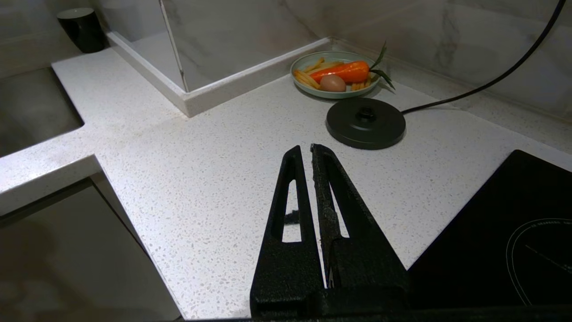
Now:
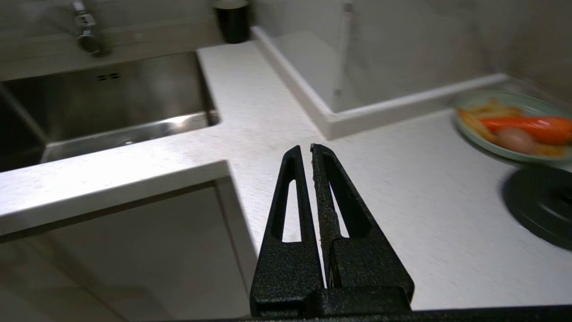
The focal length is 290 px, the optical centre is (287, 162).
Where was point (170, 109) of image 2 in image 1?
[39, 132]
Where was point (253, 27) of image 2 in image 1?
[108, 34]
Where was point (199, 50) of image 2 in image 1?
[54, 64]
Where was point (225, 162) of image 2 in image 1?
[93, 157]
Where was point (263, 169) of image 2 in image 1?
[131, 153]
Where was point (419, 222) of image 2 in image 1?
[265, 158]
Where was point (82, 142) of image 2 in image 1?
out of view
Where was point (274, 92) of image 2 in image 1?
[137, 88]
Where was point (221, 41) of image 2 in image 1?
[78, 53]
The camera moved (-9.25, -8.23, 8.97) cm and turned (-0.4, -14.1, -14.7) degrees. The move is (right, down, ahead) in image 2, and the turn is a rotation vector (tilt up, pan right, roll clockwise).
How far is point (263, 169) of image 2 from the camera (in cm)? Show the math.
In image 1: (131, 153)
Lens distortion: small
Without the rotation = (131, 153) rotated by (0.4, 14.1, 14.7) degrees = (220, 125)
Parallax in y = 125 - 169 = -44 px
Pixels from centre = 125 - 162 = -37 px
Depth = (focal length * move down - pixels from centre * move ahead) / parallax = (290 * (-8.23) - (-37) * 8.97) / (-44) = (-2386.7 - (-331.89)) / (-44) = -2054.81 / (-44) = 46.7 cm
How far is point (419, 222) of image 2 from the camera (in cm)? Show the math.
In image 1: (265, 158)
Lens distortion: small
Without the rotation = (265, 158) rotated by (0.4, 14.1, 14.7) degrees = (338, 160)
Parallax in x = 338 - 419 = -81 px
Pixels from centre = 338 - 287 = 51 px
Depth = (focal length * move right - pixels from centre * move ahead) / parallax = (290 * (-9.25) - 51 * 8.97) / (-81) = (-2682.5 - 457.47) / (-81) = -3139.97 / (-81) = 38.8 cm
